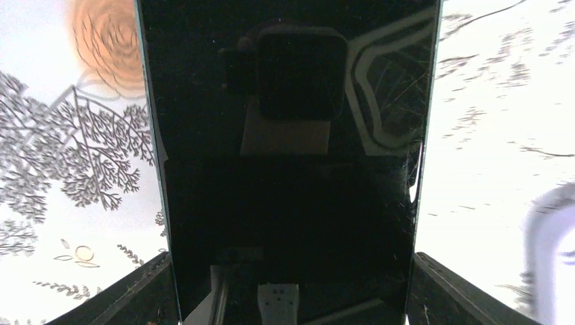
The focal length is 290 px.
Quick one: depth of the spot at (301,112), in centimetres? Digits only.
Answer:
7.3
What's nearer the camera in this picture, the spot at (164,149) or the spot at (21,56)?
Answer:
spot at (164,149)
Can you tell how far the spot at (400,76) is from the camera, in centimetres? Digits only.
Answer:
7.2
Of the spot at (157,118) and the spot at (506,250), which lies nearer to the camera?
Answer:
spot at (157,118)
